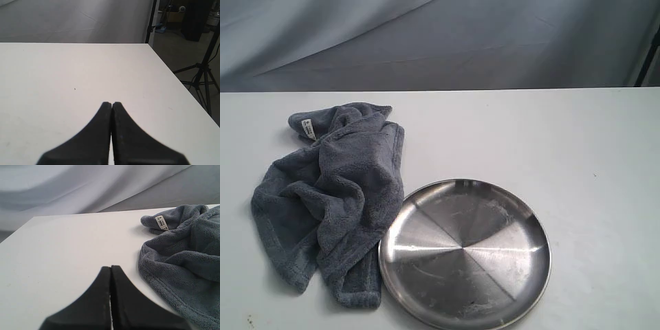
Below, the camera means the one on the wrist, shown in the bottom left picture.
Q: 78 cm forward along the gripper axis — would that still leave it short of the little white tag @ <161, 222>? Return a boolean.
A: false
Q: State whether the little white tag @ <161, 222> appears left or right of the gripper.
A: right
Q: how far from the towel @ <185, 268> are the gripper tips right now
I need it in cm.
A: ~25.7 cm
